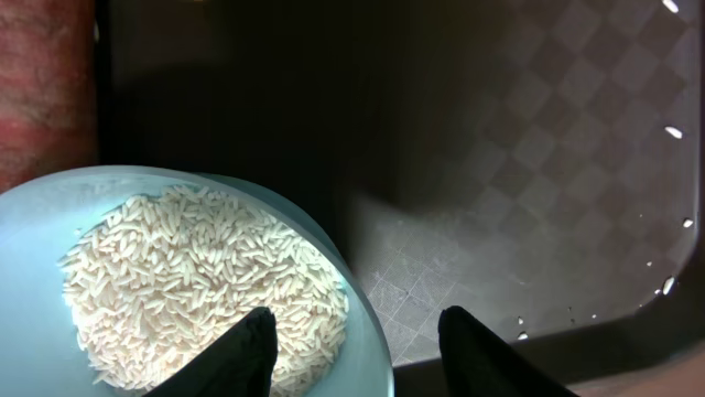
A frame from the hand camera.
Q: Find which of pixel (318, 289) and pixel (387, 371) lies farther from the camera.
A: pixel (318, 289)
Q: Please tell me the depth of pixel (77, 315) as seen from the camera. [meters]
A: 0.119
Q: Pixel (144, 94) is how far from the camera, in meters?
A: 0.117
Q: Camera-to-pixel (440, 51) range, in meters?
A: 0.114
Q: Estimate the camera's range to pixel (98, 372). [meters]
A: 0.127
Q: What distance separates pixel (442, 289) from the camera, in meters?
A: 0.137
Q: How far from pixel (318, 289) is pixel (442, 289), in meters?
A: 0.047
